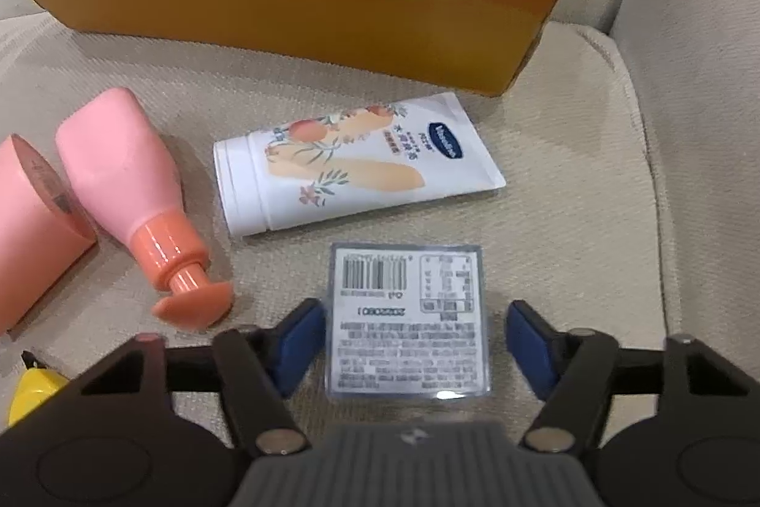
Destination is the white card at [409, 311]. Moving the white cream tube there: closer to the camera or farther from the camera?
Closer.
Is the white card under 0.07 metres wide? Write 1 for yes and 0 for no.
1
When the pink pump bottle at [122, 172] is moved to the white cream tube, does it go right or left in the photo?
Right.
